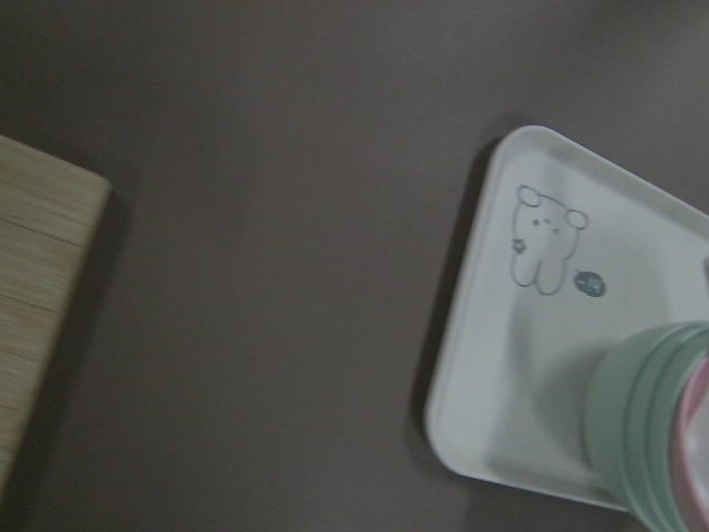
In the real scene, the point at <655, 282> and the point at <616, 334> are separated by 51 mm, point to point.
The point at <81, 437> appears at a camera distance of 252 mm.
Behind the point at <174, 316>, at a greater camera distance, sits the point at <538, 380>, by 67 mm.
The photo places the point at <550, 64> at a depth of 346 mm.
distance from the point at <538, 380> to the point at <81, 437> is roughly 267 mm
